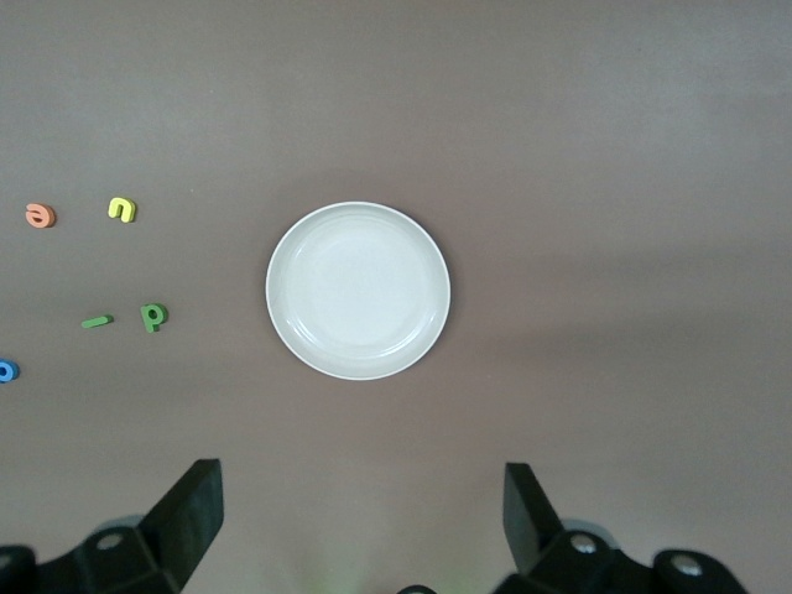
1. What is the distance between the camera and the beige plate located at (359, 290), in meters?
0.533 meters
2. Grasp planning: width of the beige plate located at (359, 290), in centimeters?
20.0 centimeters
